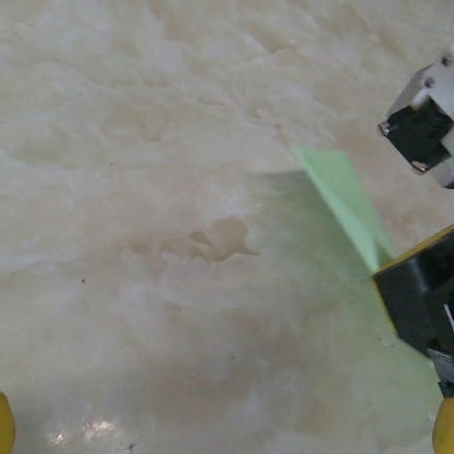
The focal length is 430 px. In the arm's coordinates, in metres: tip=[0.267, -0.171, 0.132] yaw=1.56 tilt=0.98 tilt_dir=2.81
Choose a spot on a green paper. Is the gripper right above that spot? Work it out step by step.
Green paper: pixel (333, 177)
Spot straight below the gripper: (108, 441)
Gap right in the picture ~ 0.138 m
Gap up in the picture ~ 0.184 m
Picture right, in the arm's axes = (cos(yaw), sin(yaw)) = (cos(1.56), sin(1.56)) = (0.011, 1.000)
Picture up, in the arm's axes = (-sin(yaw), cos(yaw)) = (-1.000, 0.011)
Move = gap right * picture right + gap up * picture up = 0.138 * (0.011, 1.000) + 0.184 * (-1.000, 0.011) = (-0.182, 0.140) m
New position = tip + move = (0.267, -0.171) + (-0.182, 0.140) = (0.085, -0.031) m
Length of the move = sqrt((-0.182)**2 + 0.140**2) = 0.230 m
Lined up (within 0.02 m)? 0.230 >= 0.02, so no
